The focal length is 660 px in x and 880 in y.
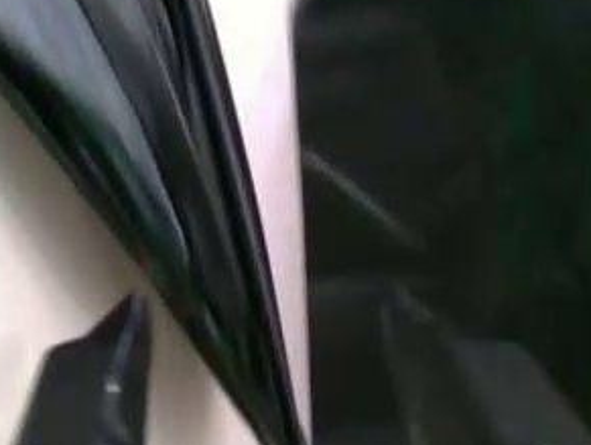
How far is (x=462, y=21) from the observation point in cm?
39.4

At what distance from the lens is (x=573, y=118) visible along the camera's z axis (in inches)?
14.92

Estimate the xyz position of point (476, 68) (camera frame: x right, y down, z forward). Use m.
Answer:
(0.098, -0.063, 0.395)

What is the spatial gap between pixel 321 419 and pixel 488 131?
180 mm

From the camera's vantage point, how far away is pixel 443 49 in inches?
15.74

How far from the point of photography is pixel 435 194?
41.6cm

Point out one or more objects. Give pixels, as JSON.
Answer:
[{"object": "bag", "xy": [165, 185]}]

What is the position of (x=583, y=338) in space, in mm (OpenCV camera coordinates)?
(162, 51, 398)

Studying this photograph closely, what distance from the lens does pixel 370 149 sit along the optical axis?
42.1cm

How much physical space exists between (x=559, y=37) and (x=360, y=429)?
0.216m

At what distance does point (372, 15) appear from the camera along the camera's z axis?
409 mm

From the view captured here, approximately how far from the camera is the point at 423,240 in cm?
42.1

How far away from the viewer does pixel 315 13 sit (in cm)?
41.8

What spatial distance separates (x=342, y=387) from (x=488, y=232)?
0.402 ft

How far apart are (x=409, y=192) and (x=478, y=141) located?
0.146 ft
